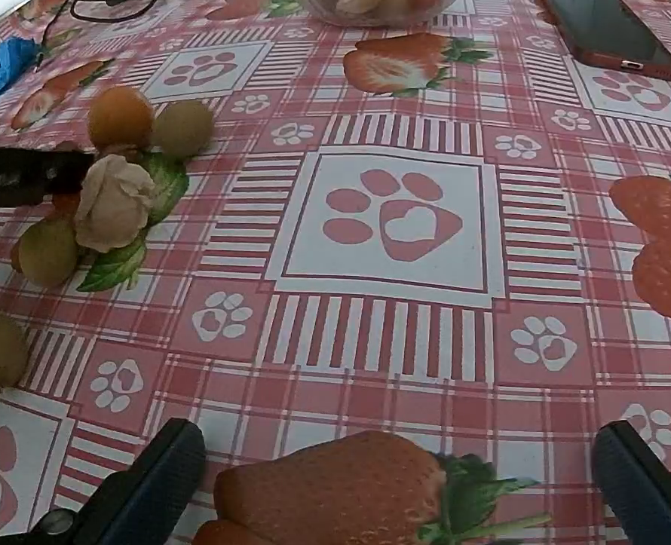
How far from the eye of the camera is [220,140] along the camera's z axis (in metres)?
0.201

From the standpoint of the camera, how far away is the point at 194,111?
0.620 ft

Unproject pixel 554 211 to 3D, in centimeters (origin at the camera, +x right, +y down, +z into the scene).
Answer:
(7.8, -2.3, 15.3)

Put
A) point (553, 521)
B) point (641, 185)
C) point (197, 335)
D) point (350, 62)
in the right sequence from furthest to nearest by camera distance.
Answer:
point (350, 62)
point (641, 185)
point (197, 335)
point (553, 521)

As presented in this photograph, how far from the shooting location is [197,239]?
16.3 centimetres

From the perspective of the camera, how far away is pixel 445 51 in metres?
0.238

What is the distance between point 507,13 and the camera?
0.278 meters

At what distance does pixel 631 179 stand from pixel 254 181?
0.154 metres

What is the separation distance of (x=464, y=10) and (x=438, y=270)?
0.786ft

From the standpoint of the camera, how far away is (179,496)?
9.4 cm

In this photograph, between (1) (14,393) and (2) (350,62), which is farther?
(2) (350,62)

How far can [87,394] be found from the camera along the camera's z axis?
0.128m

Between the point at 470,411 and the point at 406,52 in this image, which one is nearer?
the point at 470,411

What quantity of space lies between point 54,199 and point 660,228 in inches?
9.59

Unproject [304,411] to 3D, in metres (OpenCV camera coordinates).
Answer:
(-0.009, 0.036, 0.118)

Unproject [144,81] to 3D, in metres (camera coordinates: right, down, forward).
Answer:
(-0.124, -0.120, 0.261)

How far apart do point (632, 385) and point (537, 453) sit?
0.120 feet

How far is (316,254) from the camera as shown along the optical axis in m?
0.151

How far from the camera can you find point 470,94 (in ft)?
0.680

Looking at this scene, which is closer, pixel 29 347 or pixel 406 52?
pixel 29 347

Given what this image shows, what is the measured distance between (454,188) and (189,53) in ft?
0.713

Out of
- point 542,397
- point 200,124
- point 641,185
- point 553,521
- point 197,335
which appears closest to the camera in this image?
point 553,521

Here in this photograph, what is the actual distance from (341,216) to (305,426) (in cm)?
7.5
